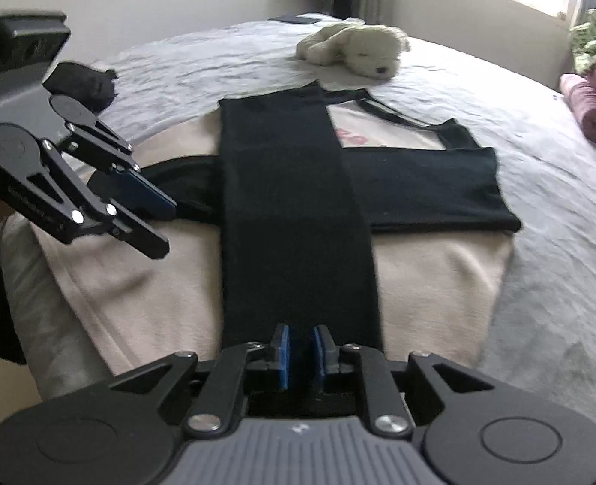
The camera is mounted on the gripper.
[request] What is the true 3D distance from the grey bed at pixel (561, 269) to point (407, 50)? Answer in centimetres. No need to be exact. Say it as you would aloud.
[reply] sixty centimetres
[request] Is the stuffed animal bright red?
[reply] No, it's cream-coloured.
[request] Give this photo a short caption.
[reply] Robot grippers over a black garment
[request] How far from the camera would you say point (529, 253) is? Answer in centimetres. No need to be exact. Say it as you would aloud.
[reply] twenty-three centimetres
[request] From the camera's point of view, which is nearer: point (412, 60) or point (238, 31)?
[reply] point (412, 60)
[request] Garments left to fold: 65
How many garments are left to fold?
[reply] There are 65 garments left to fold.
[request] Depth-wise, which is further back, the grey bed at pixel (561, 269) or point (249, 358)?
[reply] the grey bed at pixel (561, 269)
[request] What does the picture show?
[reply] Black robot grippers are near a partly folded black garment on a beige cloth, on a bed with grey bedding and a plush toy.
